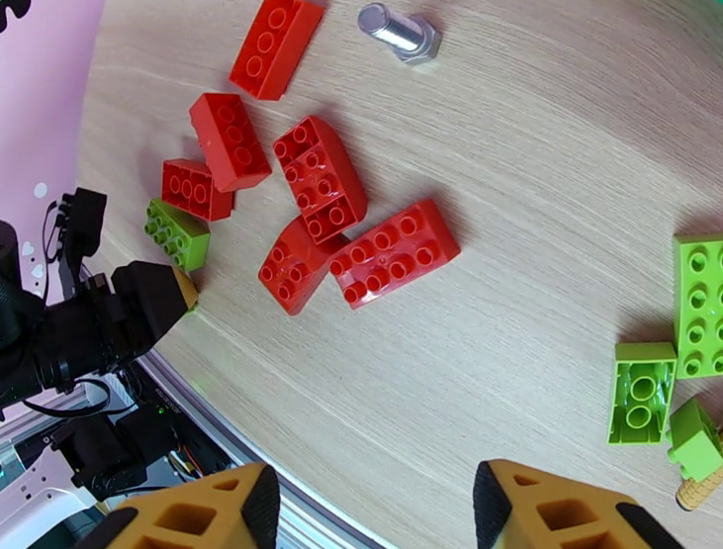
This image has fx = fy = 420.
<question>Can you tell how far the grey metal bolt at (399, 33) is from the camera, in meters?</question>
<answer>0.155 meters</answer>
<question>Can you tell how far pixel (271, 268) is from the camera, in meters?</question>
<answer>0.246 meters</answer>
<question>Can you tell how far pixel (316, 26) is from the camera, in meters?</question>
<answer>0.207 meters</answer>
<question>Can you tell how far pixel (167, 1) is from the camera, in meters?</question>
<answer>0.270 meters</answer>
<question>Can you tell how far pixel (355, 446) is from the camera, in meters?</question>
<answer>0.283 meters</answer>
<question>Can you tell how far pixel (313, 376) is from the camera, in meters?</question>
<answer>0.284 meters</answer>
